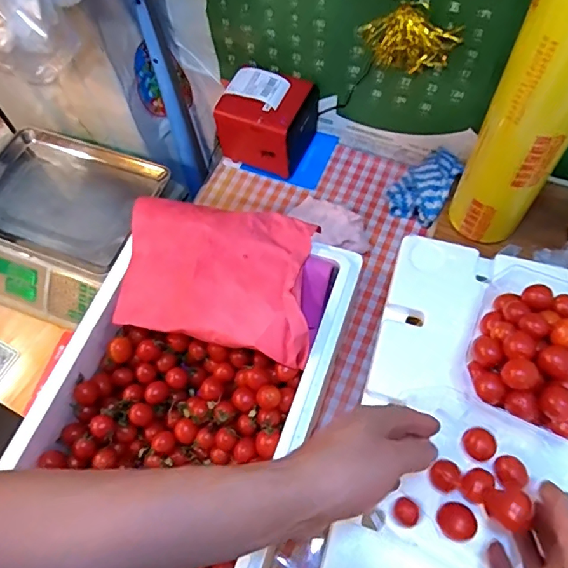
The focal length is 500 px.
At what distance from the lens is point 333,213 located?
776 mm

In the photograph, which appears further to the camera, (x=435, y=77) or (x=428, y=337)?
(x=435, y=77)

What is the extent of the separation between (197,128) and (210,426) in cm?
65.3

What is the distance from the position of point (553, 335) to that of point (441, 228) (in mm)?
305

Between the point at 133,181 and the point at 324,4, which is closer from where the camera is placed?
the point at 324,4

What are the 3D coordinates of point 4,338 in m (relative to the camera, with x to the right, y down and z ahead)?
(-0.534, 0.105, 0.950)

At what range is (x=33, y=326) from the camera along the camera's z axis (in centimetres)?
94.4

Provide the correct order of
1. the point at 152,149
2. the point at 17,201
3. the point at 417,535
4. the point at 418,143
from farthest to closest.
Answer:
1. the point at 152,149
2. the point at 17,201
3. the point at 418,143
4. the point at 417,535

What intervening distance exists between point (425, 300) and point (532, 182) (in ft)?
0.66

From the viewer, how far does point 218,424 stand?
58.1 centimetres

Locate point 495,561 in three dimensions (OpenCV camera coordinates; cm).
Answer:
(16.3, 21.4, 38.4)

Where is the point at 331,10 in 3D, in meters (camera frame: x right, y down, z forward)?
(0.067, -0.382, 0.695)

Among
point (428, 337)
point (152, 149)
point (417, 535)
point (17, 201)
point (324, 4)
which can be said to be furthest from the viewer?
point (152, 149)

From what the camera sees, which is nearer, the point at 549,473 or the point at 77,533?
the point at 77,533

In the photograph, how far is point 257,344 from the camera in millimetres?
560

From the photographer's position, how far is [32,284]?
91.0 cm

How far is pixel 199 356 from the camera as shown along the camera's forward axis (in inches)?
24.76

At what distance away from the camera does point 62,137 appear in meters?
1.01

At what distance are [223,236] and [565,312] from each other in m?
0.38

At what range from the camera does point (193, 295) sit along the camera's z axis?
0.57 metres

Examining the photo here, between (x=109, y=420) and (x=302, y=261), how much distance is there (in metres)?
0.30

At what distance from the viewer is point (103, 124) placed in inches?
38.26

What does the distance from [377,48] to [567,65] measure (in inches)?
9.45
